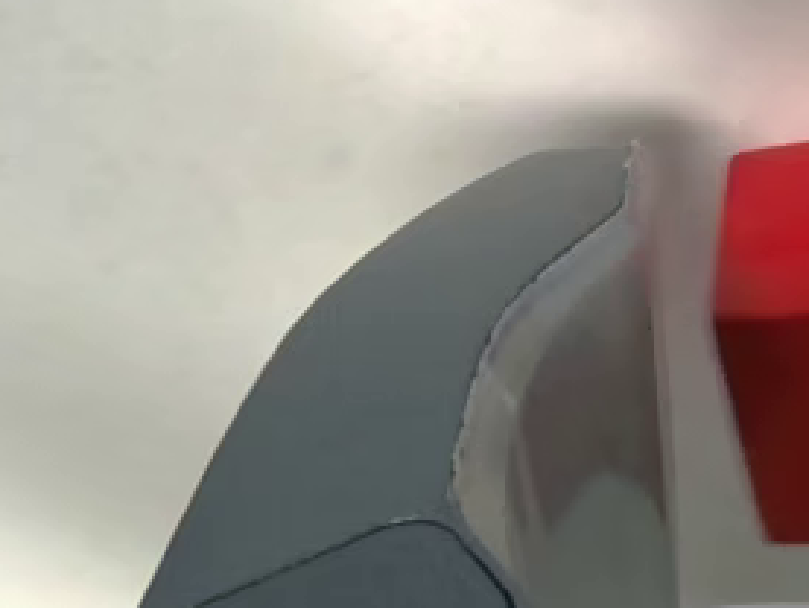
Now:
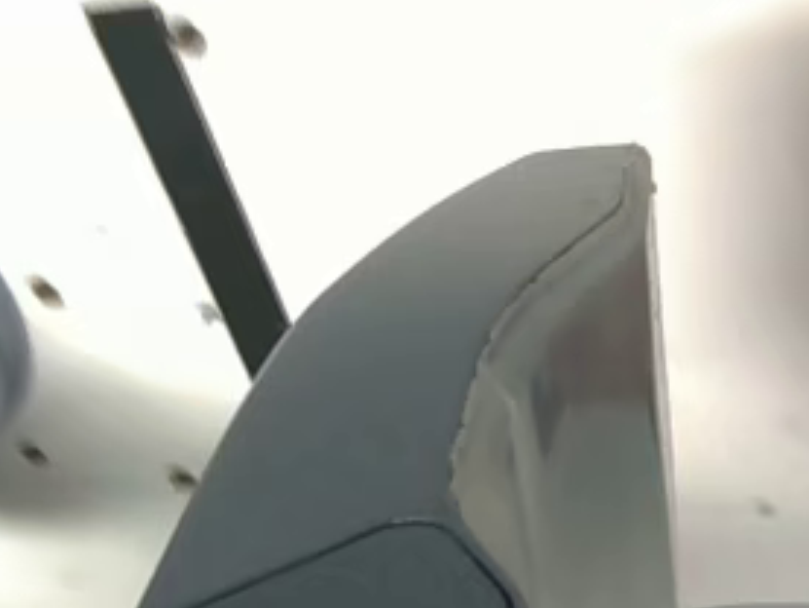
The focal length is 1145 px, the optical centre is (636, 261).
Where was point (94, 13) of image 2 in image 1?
out of view
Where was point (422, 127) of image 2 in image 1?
out of view
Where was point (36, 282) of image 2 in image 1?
out of view
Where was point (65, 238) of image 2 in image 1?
out of view
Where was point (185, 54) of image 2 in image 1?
out of view
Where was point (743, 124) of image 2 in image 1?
out of view
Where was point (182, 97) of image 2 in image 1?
out of view
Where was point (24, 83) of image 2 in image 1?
out of view
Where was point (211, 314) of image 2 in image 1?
out of view
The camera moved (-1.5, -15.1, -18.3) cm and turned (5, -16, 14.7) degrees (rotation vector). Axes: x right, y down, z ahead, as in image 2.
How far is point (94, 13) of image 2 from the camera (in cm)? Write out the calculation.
In image 1: out of view, so can't triangulate
Depth ~ 25.9 cm
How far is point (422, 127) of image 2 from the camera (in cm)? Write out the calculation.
In image 1: out of view, so can't triangulate
Depth ~ 25.7 cm
